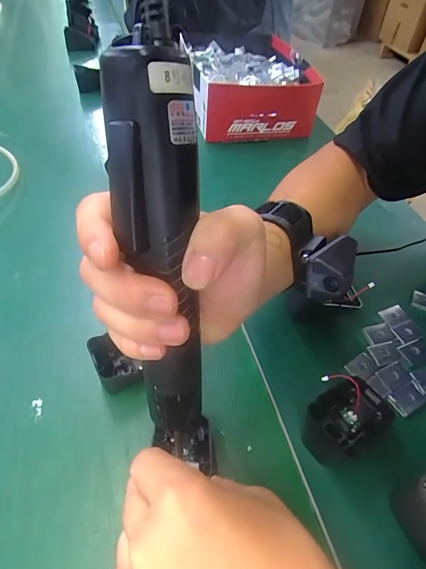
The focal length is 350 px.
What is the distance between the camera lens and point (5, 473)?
0.869ft

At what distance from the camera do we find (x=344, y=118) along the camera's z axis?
99.3cm

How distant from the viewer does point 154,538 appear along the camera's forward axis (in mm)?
143

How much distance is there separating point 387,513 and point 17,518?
0.849 feet

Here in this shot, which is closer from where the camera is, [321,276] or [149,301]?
[149,301]

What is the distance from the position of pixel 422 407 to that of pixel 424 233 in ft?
0.882

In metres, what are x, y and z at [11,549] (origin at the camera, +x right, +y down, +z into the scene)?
(-0.135, 0.177, 0.236)

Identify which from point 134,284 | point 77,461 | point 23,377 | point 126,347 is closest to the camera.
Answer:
point 134,284

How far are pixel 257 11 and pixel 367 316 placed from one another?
2.270 ft

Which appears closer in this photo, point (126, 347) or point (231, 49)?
point (126, 347)

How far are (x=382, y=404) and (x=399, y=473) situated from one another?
0.158 ft

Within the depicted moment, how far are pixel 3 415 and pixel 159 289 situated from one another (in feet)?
0.734

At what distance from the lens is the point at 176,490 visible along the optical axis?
15.3cm

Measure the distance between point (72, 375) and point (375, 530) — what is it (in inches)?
10.39

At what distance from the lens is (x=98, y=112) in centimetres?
67.5

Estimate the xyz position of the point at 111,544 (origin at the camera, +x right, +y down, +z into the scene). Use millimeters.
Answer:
(-68, 174, 238)

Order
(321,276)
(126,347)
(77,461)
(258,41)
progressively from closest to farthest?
(126,347), (321,276), (77,461), (258,41)

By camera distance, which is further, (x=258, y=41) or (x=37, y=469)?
(x=258, y=41)

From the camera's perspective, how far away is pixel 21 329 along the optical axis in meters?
0.342

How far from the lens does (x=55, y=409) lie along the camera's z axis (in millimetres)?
297

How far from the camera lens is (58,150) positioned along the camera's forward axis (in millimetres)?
554

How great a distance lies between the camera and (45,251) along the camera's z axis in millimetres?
420

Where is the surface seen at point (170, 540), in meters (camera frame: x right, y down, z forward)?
(-0.017, 0.102, 0.141)
